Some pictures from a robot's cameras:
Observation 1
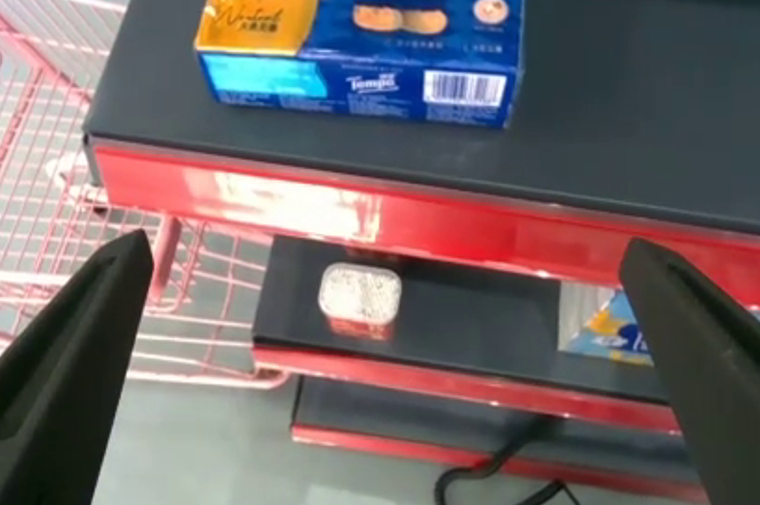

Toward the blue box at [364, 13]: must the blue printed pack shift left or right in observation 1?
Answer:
Left
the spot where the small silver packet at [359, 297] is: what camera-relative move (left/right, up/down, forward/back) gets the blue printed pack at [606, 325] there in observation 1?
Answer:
Left 0.242 meters; up 0.026 meters; forward 0.072 meters
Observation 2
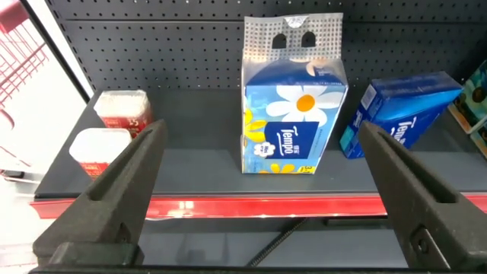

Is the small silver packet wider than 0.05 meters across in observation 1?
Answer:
Yes
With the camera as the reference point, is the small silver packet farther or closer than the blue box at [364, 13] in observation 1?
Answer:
Farther
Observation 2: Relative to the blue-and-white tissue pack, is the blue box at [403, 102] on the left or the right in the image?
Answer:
Right
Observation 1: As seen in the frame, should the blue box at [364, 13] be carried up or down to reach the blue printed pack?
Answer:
Down
